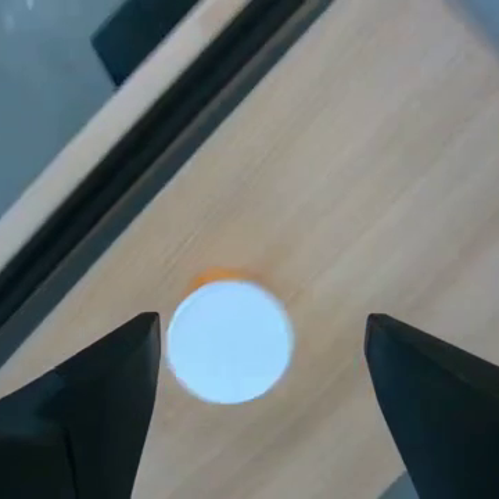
Please give the horizontal and the vertical move that line up the jaws with the white cap at (230, 337). [inches] Roughly is fine. Number only. Positive means right and up.
0, -1

What distance separates the white cap at (230, 337) from the camera, in inches? Roughly is fine. Number only.
6

